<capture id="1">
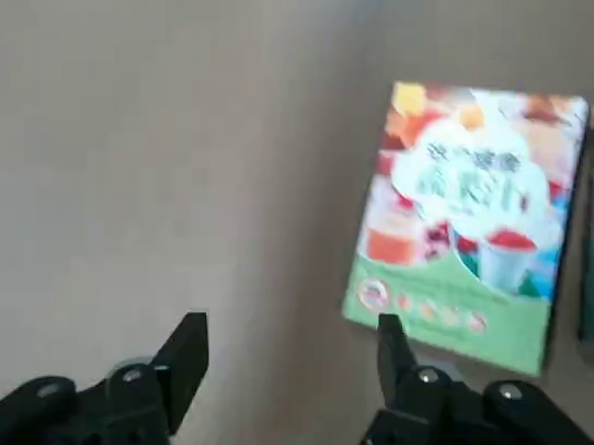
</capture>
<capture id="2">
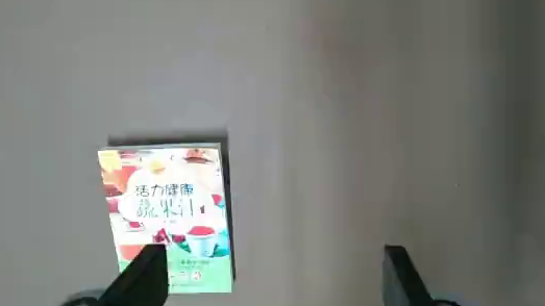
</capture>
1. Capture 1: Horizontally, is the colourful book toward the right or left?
right
